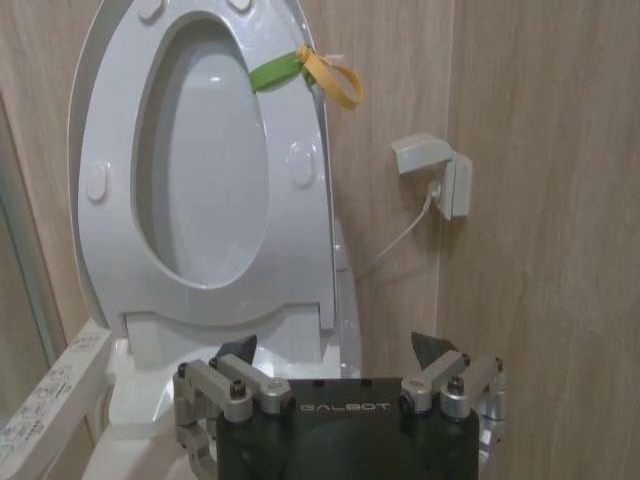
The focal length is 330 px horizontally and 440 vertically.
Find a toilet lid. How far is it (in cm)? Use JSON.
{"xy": [205, 222], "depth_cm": 54.5}
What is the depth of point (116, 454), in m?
0.50
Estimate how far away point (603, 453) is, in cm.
37.4
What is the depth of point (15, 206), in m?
0.82
